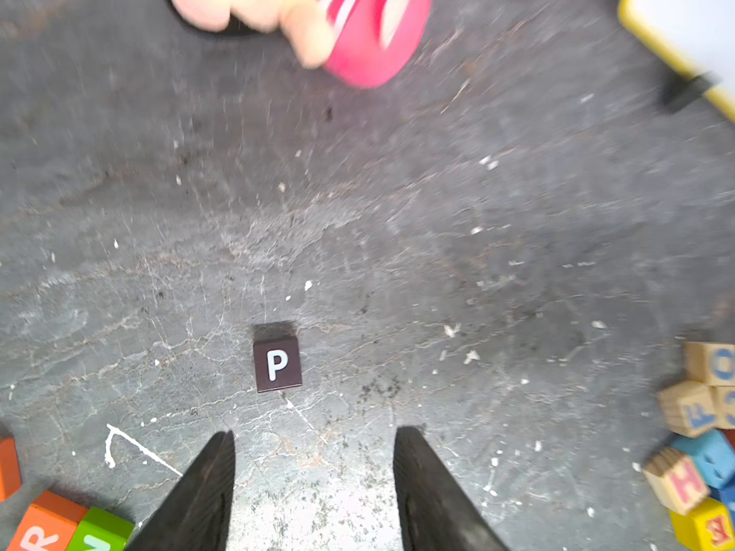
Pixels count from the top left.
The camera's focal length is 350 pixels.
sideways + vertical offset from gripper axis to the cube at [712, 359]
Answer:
You'd move 31.2 centimetres to the right and 10.4 centimetres down.
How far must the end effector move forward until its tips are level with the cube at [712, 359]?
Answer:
Around 14.7 centimetres to go.
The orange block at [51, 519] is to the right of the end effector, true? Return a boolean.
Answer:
False
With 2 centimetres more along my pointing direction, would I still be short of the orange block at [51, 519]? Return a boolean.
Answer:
True
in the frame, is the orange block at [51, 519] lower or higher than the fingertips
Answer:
In the frame, the orange block at [51, 519] appears lower than the fingertips.
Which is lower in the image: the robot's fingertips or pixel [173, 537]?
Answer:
In the image, pixel [173, 537] appears lower than the robot's fingertips.
